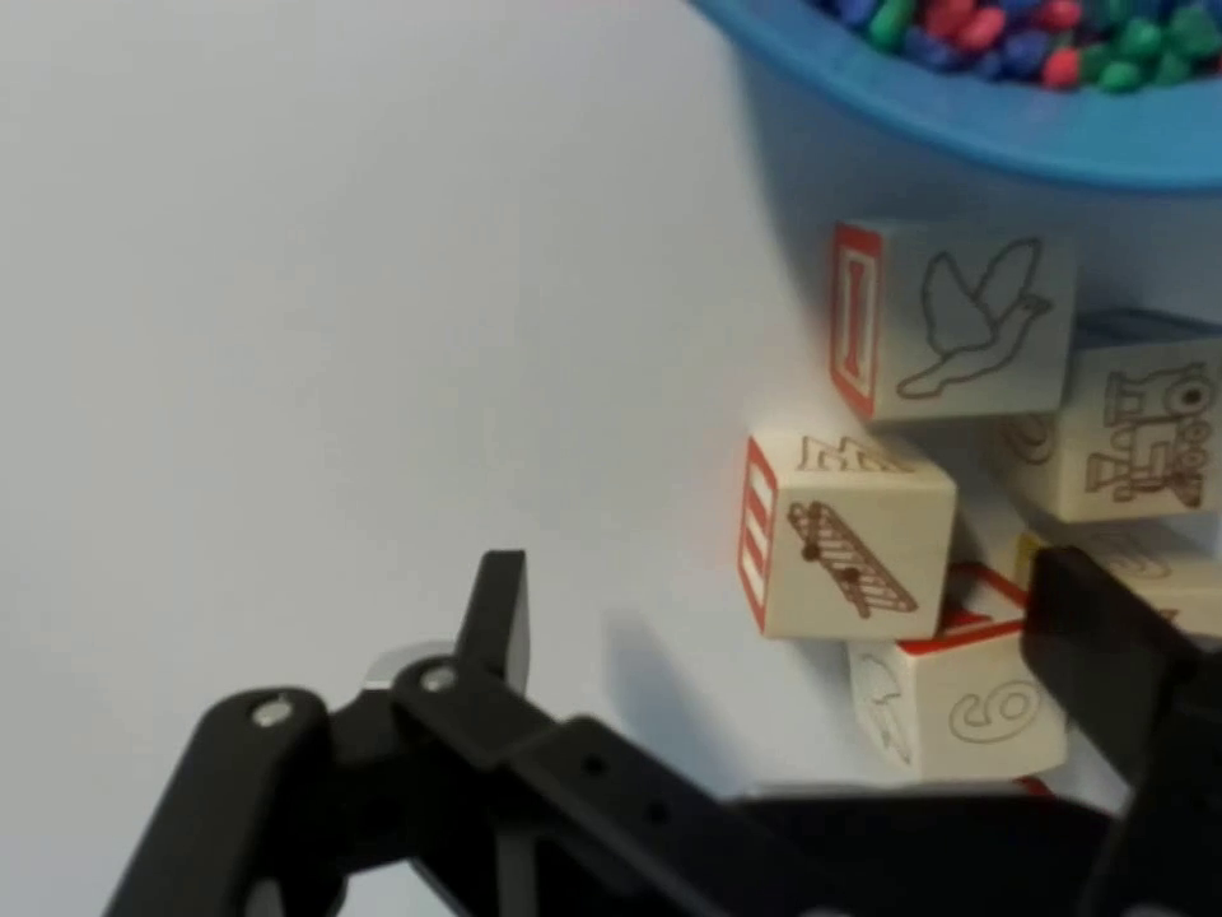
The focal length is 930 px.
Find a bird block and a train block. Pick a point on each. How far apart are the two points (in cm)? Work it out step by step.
Bird block: pixel (978, 326), depth ~ 14.4 cm
Train block: pixel (1153, 427), depth ~ 15.1 cm
Offset across the image ~ 3.5 cm
Depth offset = 15.1 - 14.4 = 0.7 cm
Straight-line distance = sqrt(offset across the image**2 + depth offset**2) = sqrt(3.5**2 + 0.7**2) = 3.6 cm
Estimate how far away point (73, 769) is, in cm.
20.4
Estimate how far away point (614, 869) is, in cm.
8.1
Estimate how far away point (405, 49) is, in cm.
15.5
